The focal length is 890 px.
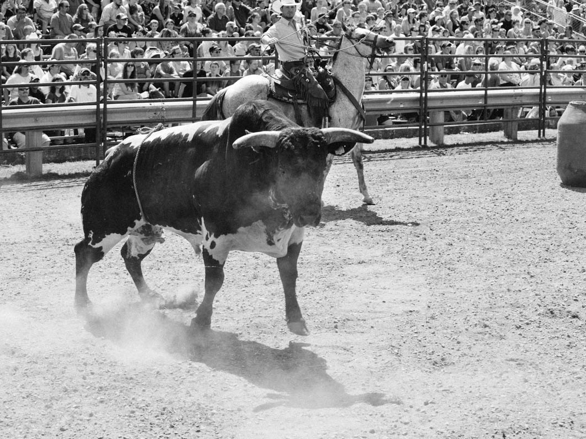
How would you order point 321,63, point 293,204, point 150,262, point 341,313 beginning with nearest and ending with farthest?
point 293,204
point 341,313
point 150,262
point 321,63

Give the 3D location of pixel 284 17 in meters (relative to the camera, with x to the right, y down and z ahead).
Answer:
(-0.10, -2.47, 10.92)

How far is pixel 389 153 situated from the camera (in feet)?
49.6

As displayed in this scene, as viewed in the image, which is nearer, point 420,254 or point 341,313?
point 341,313

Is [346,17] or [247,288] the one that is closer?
[247,288]

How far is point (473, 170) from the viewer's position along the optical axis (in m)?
13.4

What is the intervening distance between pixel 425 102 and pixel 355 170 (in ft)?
10.1

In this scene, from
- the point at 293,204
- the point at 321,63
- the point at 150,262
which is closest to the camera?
the point at 293,204

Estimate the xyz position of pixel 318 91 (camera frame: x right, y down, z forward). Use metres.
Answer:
(0.31, -1.53, 10.74)

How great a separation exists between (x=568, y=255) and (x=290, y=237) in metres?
3.34

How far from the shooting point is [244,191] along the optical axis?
5717 mm

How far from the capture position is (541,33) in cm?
2207

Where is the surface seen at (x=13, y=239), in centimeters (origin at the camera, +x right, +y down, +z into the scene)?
(-278, 20, 889)

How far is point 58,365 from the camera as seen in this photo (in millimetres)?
5412

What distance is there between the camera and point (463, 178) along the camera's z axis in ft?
41.5

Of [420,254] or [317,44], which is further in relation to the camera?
[317,44]

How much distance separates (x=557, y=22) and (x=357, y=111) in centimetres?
1599

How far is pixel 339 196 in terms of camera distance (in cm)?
1150

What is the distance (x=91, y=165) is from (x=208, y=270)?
8087 millimetres

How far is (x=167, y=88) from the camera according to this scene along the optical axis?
47.7 ft

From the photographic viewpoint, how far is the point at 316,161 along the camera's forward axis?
5384 mm

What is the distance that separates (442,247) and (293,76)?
10.8 feet

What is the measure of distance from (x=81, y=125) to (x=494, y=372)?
9.15m
